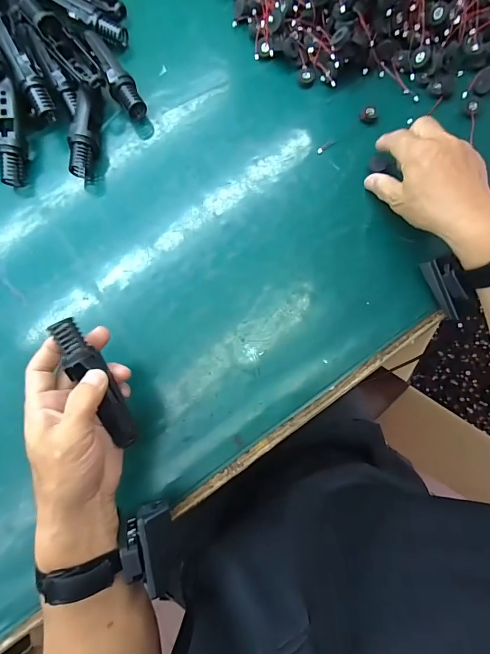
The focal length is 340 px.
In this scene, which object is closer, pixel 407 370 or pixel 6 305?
pixel 6 305

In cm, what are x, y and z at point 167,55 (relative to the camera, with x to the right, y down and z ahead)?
(-10.0, -34.8, 44.2)

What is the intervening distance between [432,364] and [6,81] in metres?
0.974

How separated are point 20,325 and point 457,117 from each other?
1.901 feet

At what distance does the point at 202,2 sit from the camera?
0.444 meters

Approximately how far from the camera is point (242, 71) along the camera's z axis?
43.3 cm

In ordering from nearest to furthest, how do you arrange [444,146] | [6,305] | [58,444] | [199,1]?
[58,444], [444,146], [6,305], [199,1]

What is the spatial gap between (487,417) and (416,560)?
74.7 cm

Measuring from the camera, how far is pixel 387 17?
39.8cm

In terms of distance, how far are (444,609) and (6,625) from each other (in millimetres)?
405

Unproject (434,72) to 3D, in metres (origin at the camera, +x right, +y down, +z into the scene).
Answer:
(0.230, -0.308, 0.418)

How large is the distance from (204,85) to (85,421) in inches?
16.53

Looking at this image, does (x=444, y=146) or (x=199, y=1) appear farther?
(x=199, y=1)

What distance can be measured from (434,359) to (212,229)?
736 mm

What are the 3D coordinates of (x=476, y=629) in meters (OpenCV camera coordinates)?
(0.128, 0.167, 0.190)

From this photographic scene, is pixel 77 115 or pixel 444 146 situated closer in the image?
pixel 444 146

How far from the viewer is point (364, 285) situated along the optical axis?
0.388 meters

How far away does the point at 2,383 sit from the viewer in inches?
14.86

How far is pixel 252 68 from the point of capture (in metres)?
0.432

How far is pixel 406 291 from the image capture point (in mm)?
382

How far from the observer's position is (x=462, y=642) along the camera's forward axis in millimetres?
186

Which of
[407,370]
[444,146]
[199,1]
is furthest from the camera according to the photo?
[407,370]

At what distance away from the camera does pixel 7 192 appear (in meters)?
0.410
